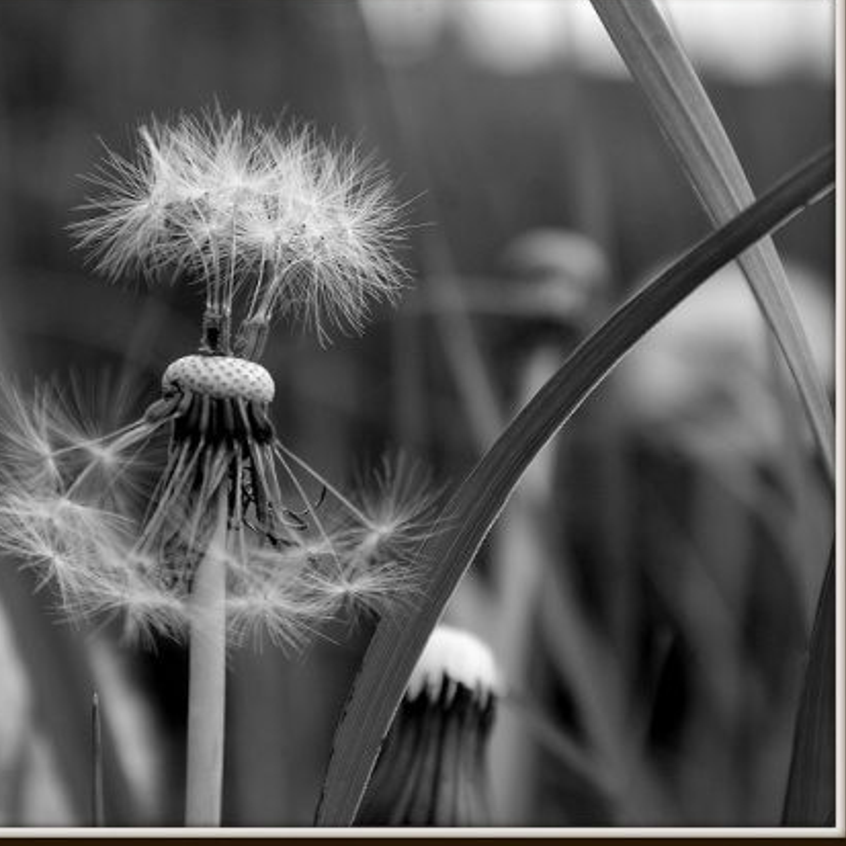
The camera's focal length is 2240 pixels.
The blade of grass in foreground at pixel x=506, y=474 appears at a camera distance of 7 in.
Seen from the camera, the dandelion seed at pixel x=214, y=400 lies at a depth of 7 in.
